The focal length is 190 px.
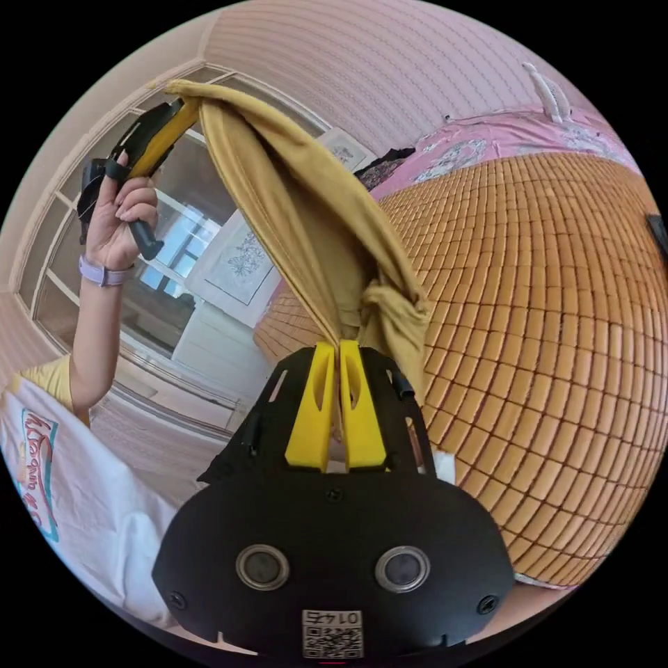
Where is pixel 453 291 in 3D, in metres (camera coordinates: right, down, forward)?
(0.171, -0.072, 0.246)

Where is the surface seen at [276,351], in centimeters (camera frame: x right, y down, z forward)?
(-19.2, 3.3, 62.5)

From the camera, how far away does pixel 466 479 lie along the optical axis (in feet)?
0.437

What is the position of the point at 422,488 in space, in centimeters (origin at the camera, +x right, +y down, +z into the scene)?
(2.5, 4.2, 4.3)

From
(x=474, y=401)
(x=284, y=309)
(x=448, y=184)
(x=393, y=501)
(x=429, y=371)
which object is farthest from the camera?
(x=284, y=309)

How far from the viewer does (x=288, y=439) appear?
0.209 ft

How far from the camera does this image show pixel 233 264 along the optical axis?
0.971 meters

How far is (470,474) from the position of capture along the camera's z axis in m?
0.133

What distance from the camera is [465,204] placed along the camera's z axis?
0.964 ft

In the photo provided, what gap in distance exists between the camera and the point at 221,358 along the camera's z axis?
1142mm

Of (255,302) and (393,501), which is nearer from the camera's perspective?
(393,501)

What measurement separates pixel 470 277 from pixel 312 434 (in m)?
0.291

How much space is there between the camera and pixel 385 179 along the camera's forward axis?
0.752m

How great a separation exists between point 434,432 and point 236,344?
3.994ft

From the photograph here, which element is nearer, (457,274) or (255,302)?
(457,274)

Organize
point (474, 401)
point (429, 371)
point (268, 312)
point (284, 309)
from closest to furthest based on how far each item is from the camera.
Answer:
point (474, 401) → point (429, 371) → point (284, 309) → point (268, 312)

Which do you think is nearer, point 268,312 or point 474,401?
point 474,401

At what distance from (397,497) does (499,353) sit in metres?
0.205

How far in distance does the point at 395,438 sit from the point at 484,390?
168 millimetres

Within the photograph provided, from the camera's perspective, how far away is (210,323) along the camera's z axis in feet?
3.458

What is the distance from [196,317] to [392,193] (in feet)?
4.015

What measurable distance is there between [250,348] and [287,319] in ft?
2.066

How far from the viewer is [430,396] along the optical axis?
0.679 ft
